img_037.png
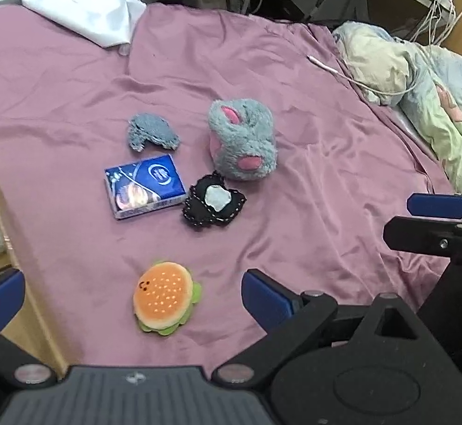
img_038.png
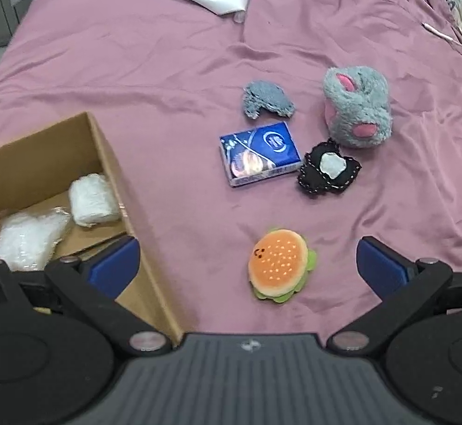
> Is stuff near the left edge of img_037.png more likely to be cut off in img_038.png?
no
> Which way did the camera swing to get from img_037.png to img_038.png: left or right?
left
